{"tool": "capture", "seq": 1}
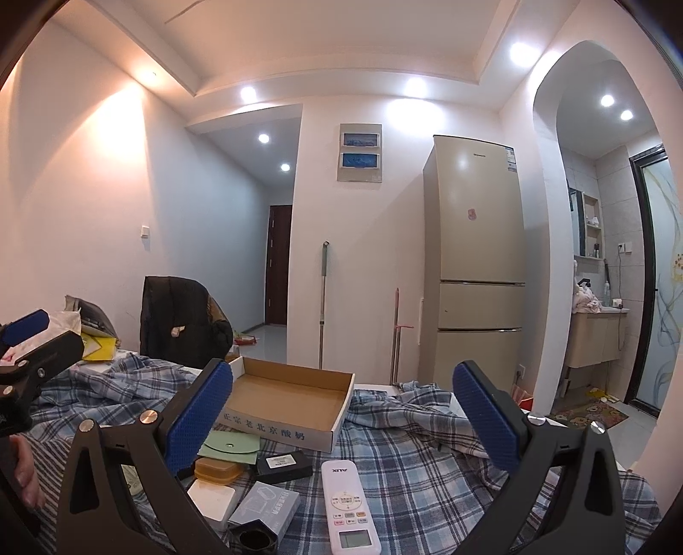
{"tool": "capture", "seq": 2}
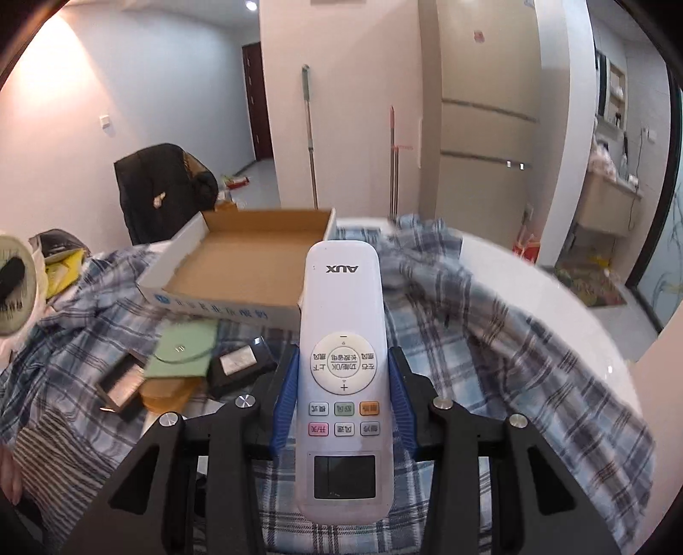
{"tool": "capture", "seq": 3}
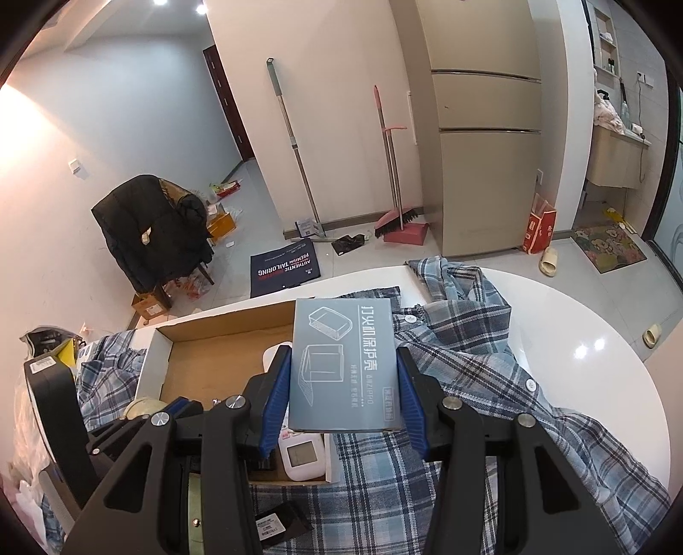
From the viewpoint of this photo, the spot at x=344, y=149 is 135 centimeters away.
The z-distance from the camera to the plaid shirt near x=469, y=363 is 20 centimeters.
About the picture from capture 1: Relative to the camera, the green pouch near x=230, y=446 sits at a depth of 25 centimeters.
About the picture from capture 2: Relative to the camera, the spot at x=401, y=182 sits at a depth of 157 centimeters.
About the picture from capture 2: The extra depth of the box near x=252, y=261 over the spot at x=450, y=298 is 11 centimeters.
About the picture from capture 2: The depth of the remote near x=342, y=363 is 11 centimeters.
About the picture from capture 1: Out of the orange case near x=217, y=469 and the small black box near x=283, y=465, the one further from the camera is the small black box.
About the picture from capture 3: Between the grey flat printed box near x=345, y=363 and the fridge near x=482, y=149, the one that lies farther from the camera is the fridge.
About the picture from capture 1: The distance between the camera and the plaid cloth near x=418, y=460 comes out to 27 centimeters.
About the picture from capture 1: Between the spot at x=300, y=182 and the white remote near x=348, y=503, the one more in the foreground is the white remote near x=348, y=503.
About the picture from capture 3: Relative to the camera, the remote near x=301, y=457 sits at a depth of 19 centimeters.
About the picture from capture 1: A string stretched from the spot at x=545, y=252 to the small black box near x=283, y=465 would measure 176 centimeters.
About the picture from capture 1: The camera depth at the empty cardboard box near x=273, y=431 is 30 centimeters.
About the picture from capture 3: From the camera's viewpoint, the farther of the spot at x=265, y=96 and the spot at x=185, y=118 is the spot at x=185, y=118.
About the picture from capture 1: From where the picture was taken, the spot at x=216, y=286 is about 298 centimeters away.
